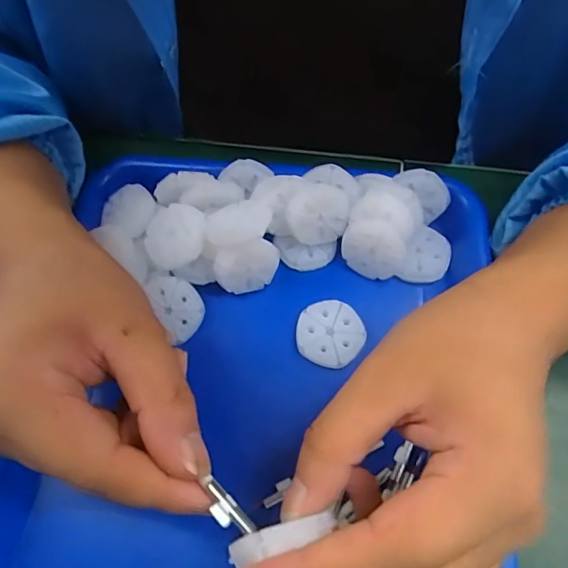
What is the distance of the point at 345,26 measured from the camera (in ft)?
1.283

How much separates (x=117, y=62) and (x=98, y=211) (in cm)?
9.4

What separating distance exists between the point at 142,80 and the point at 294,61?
0.130 m

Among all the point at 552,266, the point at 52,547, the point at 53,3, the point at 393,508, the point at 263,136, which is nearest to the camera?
the point at 393,508

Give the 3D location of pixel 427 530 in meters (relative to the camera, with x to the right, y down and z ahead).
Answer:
(0.042, 0.073, 0.148)

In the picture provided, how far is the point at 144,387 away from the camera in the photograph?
0.602 ft

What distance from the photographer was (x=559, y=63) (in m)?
0.280

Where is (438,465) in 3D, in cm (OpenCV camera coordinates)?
(4.9, 5.8, 15.9)

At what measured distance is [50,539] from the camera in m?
0.247

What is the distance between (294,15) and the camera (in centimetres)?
38.5

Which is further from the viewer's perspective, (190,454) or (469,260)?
(469,260)

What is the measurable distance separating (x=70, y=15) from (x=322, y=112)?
0.196 meters

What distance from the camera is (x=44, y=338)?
17.7 centimetres

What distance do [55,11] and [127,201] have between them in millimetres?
111

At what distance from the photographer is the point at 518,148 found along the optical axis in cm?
34.6

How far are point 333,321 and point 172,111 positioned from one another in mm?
184

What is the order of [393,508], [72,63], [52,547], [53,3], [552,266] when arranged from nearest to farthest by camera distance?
[393,508] < [552,266] < [52,547] < [53,3] < [72,63]

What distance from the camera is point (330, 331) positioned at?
28.5 centimetres

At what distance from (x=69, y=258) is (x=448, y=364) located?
0.159 meters

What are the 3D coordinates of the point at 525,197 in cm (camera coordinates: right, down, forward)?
(13.1, -4.7, 27.2)

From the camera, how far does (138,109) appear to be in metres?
0.351

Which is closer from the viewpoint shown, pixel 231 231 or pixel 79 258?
pixel 79 258

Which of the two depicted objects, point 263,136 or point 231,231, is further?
point 263,136
